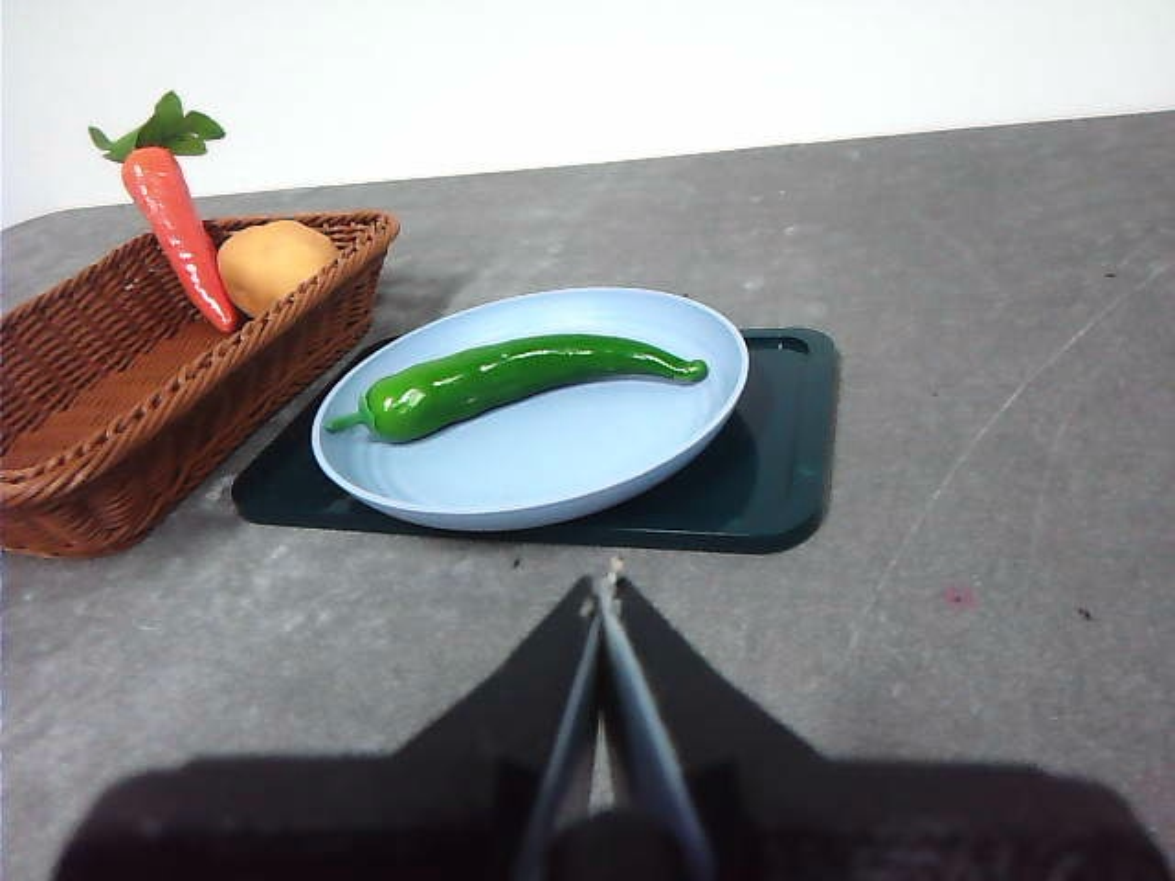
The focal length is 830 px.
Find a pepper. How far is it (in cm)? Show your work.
Pixel: (437, 393)
Endpoints: (356, 411), (660, 349)
Span in the image = √((660 − 356)² + (411 − 349)²) = 310 px
Real span ≈ 14.6 cm
Depth = focal length × real span / span in the image = 830 × 14.6 / 310 = 39.1 cm
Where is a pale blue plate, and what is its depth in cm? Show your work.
Pixel: (553, 457)
Endpoints: (316, 456), (747, 364)
Span in the image = √((747 − 316)² + (456 − 364)²) = 441 px
Real span ≈ 19.0 cm
Depth = focal length × real span / span in the image = 830 × 19.0 / 441 = 35.8 cm
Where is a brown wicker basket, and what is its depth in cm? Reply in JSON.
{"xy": [79, 358], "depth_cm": 48.7}
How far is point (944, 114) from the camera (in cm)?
66.0
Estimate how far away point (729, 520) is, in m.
0.315
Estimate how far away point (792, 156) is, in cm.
67.3
